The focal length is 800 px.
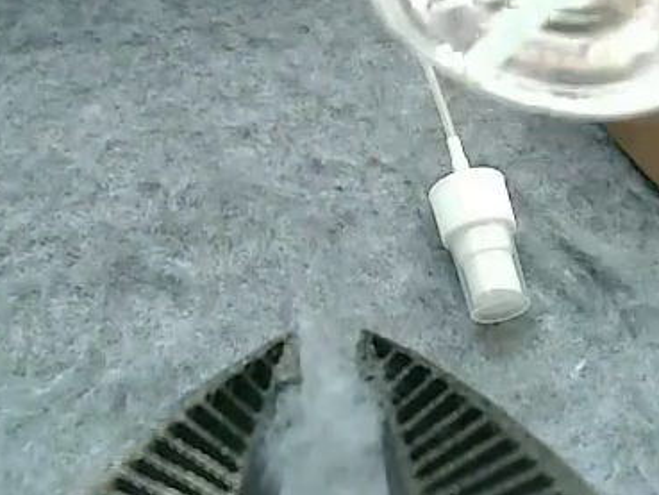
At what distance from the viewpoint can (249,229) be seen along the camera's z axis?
0.769ft

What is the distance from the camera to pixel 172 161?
0.243m

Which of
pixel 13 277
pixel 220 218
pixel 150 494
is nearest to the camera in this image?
pixel 150 494

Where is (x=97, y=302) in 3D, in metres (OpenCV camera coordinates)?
(-0.061, 0.015, 0.214)

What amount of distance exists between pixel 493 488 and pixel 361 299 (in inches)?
5.22

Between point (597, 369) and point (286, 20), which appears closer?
point (597, 369)

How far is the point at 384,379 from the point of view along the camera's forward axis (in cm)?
12.6

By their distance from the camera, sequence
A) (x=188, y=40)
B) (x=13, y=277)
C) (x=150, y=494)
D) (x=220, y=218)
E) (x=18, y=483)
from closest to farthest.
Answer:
(x=150, y=494)
(x=18, y=483)
(x=13, y=277)
(x=220, y=218)
(x=188, y=40)

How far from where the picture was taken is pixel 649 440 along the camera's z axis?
217mm

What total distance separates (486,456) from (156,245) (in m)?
0.145

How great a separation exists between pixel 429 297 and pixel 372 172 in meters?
0.047

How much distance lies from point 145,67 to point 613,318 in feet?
0.545

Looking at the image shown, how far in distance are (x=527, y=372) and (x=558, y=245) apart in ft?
0.153

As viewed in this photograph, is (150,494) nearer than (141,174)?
Yes

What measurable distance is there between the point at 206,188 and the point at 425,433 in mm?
146

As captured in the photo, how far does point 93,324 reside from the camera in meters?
0.210

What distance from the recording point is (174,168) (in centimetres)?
24.2

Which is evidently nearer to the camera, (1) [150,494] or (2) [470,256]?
(1) [150,494]

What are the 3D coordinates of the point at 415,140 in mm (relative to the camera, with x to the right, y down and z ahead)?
(28, -35, 263)

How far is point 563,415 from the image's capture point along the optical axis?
0.712 feet

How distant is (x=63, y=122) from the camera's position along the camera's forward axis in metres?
0.245

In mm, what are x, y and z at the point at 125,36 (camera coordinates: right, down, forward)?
(-67, -70, 269)

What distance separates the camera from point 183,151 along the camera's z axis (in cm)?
24.6
